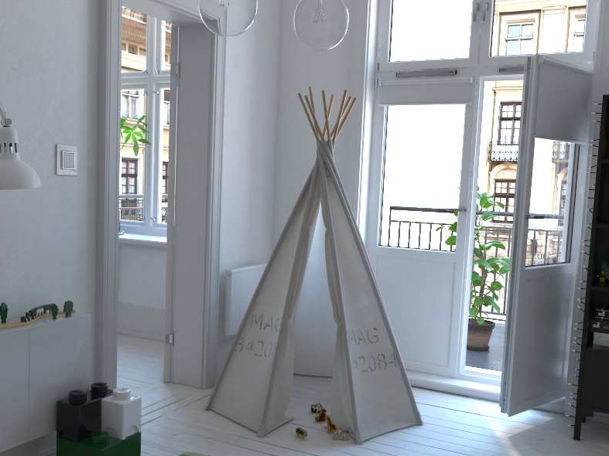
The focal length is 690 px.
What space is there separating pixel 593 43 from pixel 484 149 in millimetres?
22878

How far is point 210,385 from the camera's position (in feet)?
12.9

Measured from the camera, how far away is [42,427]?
2.65 m

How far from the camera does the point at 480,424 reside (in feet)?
11.7

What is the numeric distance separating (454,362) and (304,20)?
3.59m

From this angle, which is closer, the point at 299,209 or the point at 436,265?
the point at 299,209

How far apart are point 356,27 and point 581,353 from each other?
226 centimetres

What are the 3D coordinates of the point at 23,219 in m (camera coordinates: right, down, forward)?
(-1.14, -0.03, 2.73)

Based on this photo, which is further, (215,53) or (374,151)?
(374,151)

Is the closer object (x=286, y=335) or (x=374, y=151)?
(x=286, y=335)

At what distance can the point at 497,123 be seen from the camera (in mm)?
25825

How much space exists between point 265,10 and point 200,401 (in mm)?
2408

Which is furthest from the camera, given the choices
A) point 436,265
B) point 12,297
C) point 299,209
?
point 436,265

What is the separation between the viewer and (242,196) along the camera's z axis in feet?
13.8

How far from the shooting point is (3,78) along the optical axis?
103 inches

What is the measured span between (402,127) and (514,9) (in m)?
0.90

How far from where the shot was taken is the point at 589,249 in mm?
3699

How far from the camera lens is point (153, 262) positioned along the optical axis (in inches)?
199

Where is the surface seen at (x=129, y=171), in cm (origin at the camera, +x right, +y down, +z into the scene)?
(-143, -47, 558)

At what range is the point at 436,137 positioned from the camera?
166 inches

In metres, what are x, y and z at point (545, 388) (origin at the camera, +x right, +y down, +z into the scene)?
(1.31, 0.87, 3.76)

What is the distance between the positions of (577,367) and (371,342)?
1163mm

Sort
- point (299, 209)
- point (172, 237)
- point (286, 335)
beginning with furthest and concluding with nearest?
point (172, 237) → point (299, 209) → point (286, 335)
